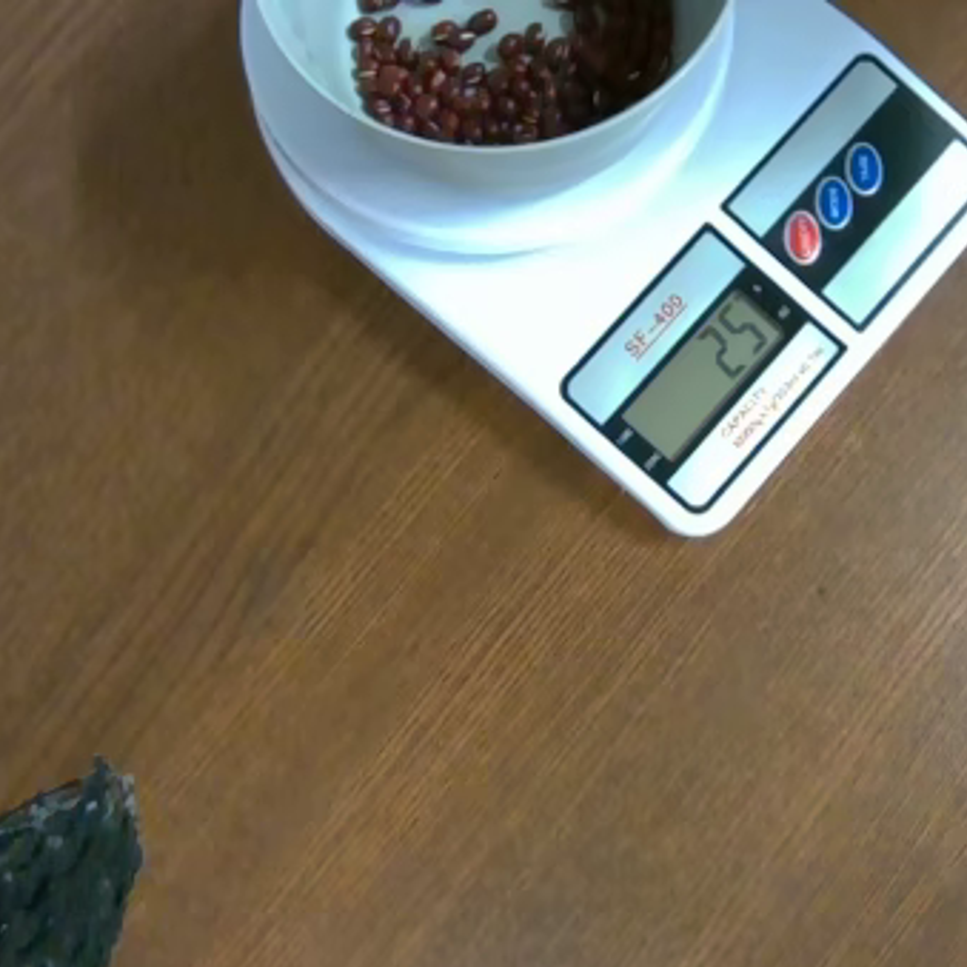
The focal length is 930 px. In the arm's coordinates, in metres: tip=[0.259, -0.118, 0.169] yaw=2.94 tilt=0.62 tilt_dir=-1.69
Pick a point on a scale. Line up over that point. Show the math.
Scale: pixel (677, 298)
Spot straight below the gripper: (608, 732)
Gap right in the picture ≈ 0.019 m
Gap up in the picture ≈ 0.126 m
Picture right, in the arm's axes = (cos(yaw), sin(yaw)) = (cos(2.94), sin(2.94)) = (-0.980, 0.200)
Picture up, in the arm's axes = (-sin(yaw), cos(yaw)) = (-0.200, -0.980)
Move = gap right × picture right + gap up × picture up = 0.019 × (-0.980, 0.200) + 0.126 × (-0.200, -0.980) = (-0.044, -0.120) m
Goal = tip + move = (0.259, -0.118) + (-0.044, -0.120) = (0.215, -0.238) m
Length of the move = √((-0.044)² + (-0.120)²) = 0.128 m
Lined up before moving (within 0.02 m)? 0.128 ≥ 0.02, so no
